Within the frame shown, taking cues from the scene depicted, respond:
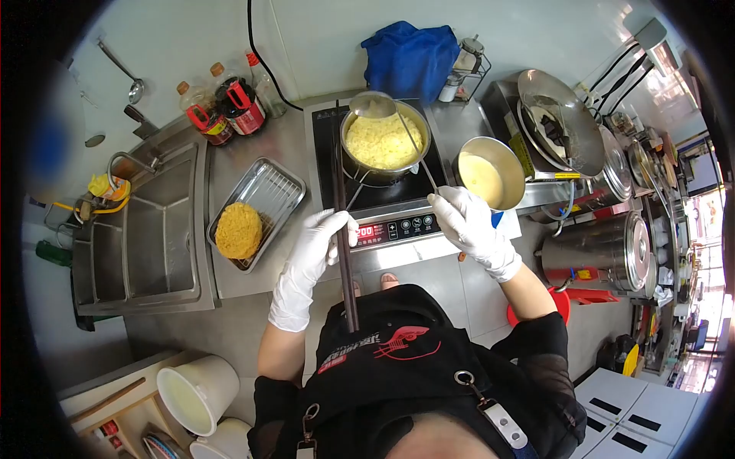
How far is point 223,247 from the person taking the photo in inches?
20.46

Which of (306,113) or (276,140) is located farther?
(276,140)

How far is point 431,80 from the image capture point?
546mm

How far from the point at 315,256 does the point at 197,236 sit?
53.8cm

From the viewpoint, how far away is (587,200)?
0.866 m

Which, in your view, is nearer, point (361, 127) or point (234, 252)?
point (361, 127)

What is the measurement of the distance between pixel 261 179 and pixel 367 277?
2.890 feet

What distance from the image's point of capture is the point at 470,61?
522 mm

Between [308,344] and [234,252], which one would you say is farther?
[308,344]

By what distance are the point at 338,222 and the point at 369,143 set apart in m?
0.245

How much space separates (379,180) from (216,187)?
0.800 metres

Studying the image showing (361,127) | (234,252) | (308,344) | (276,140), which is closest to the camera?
(361,127)

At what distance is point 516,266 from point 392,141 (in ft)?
1.137

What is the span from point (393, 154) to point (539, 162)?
1.897 feet

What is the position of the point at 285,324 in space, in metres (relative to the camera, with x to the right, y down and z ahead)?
(-0.139, 0.119, 0.303)

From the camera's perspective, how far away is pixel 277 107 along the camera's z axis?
2.059ft

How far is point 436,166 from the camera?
56.4 cm

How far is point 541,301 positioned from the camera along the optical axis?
1.043 ft

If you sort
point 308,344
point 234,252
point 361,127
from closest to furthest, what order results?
point 361,127
point 234,252
point 308,344

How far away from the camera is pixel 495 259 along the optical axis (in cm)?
32.4

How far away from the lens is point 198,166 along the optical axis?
1.900ft

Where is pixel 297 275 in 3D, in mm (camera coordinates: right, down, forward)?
(-112, 45, 294)

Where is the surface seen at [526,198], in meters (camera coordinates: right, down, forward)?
(0.608, -0.184, 0.846)
